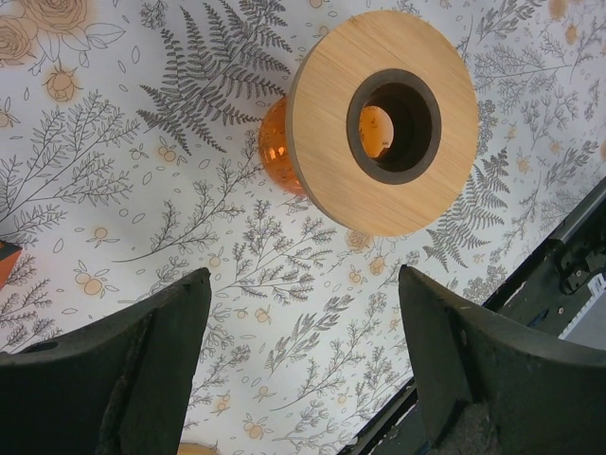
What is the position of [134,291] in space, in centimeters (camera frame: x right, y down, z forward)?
(-13.9, 5.0, 29.6)

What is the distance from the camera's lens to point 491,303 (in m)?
0.454

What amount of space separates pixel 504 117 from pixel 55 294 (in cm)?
46.9

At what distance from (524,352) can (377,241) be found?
1.021ft

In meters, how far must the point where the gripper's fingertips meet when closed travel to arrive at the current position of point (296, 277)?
0.200

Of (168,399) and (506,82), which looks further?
(506,82)

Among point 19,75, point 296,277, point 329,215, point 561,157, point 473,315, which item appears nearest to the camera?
point 473,315

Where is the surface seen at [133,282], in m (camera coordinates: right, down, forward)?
(-0.140, 0.043, 0.294)

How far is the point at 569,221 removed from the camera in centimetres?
48.6

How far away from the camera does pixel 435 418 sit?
10.8 centimetres

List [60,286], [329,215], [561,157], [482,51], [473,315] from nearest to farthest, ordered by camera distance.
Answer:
[473,315], [329,215], [60,286], [482,51], [561,157]

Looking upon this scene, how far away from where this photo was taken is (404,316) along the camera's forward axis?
0.140 m

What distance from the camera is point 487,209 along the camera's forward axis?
0.427 meters

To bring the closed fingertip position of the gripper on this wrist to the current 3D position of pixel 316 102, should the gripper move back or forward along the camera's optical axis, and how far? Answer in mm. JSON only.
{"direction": "forward", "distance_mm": 34}

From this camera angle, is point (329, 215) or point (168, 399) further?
point (329, 215)

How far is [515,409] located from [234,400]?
1.052 feet

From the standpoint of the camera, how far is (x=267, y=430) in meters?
0.359

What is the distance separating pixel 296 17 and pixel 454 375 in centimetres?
31.2

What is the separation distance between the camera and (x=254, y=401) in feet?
1.146

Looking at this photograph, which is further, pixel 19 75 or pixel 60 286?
pixel 60 286

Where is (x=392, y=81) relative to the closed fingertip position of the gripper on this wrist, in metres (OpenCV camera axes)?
(0.047, -0.098, 0.047)

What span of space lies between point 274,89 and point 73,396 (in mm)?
292

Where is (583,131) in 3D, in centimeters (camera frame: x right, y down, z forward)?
(35.3, -12.5, 47.0)

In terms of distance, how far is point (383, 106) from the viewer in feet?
0.722

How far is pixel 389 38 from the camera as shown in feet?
0.632

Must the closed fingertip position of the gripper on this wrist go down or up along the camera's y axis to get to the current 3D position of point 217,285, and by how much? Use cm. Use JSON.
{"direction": "down", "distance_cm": 3.0}

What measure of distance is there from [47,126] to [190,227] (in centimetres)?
12.2
